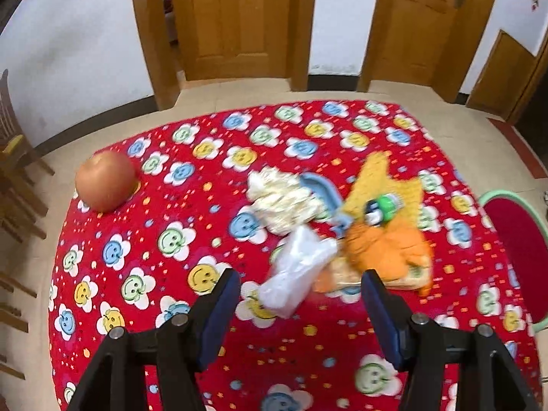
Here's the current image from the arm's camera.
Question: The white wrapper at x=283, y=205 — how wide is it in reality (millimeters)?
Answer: 41

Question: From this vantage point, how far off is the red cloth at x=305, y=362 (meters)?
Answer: 0.149

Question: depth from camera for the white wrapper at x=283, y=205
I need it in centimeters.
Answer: 17.6

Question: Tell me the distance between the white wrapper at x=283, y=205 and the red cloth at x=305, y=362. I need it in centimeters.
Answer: 12.0

